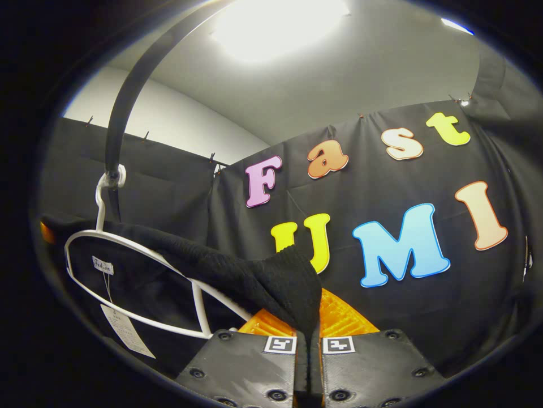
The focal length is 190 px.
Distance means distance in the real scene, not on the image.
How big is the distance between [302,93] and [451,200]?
2108 millimetres

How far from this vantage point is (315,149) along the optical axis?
3.122ft

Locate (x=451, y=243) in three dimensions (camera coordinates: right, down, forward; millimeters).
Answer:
(603, 157, 373)

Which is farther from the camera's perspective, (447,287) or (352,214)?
(352,214)

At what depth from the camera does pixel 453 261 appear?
0.343 meters

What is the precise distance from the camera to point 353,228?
66.0cm

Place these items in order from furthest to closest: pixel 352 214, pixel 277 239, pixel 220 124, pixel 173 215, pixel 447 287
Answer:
pixel 220 124
pixel 173 215
pixel 277 239
pixel 352 214
pixel 447 287

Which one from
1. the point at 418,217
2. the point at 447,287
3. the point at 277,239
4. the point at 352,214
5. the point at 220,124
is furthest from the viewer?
the point at 220,124

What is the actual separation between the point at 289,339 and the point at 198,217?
1311 mm

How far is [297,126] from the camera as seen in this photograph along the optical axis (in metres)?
2.421

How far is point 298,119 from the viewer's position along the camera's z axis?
7.502 ft

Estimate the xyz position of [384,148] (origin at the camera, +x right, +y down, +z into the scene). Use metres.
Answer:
(0.527, -0.315, 0.712)

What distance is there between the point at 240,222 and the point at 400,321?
98.3cm

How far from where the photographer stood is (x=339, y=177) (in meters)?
0.800

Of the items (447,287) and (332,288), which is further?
(332,288)

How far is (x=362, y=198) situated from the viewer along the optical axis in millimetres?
685

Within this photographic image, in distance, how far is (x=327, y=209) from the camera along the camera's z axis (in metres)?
0.768

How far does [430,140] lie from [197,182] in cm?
151.9

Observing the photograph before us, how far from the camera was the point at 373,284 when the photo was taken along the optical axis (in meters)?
0.518

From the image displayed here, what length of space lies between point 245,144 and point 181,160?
152.8 cm

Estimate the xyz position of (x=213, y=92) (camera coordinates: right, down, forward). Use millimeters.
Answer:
(-876, -1658, 1913)

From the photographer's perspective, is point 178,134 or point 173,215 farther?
point 178,134

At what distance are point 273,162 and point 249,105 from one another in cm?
163.9
